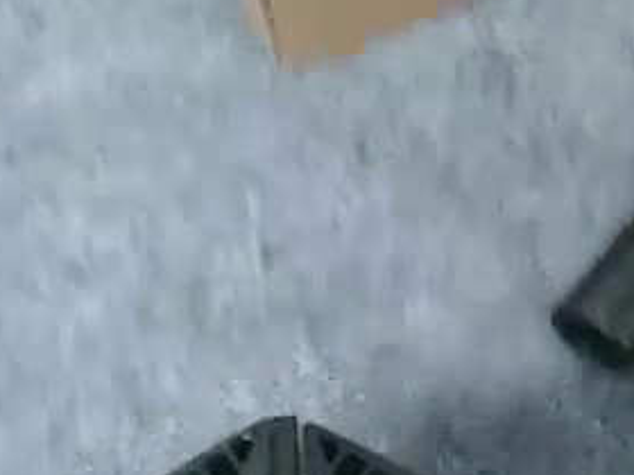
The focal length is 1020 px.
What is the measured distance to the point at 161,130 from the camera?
8.74 inches

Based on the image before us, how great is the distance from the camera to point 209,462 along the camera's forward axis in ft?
0.387

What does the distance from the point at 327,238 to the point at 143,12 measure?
0.077m

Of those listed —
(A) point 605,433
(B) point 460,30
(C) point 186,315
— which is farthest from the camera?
(B) point 460,30

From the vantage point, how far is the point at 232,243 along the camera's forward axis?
0.205 m

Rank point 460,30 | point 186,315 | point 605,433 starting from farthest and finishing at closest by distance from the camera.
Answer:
point 460,30
point 186,315
point 605,433

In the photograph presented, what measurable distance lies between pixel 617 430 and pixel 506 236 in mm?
44

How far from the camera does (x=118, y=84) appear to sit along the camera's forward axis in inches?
9.04

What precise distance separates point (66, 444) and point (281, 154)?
0.072 m

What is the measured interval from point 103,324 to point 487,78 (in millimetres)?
96

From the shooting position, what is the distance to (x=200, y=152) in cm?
21.8

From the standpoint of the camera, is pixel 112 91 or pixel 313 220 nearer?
pixel 313 220

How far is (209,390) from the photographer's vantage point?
0.623ft

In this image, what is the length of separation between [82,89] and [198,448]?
9.0 centimetres

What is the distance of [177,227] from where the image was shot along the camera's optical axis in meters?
0.209

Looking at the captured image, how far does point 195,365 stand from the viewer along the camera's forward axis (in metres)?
0.193

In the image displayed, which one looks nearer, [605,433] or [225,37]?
[605,433]

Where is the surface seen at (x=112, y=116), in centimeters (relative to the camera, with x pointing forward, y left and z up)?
(22.5, 4.4, 2.6)

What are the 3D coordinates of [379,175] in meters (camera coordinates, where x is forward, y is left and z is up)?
(0.210, -0.013, 0.013)

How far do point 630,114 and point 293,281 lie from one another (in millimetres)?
79

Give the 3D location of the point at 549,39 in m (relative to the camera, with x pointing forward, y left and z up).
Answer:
(0.223, -0.051, 0.043)

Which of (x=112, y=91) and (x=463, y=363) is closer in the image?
(x=463, y=363)

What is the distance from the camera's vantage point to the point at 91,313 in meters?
0.200
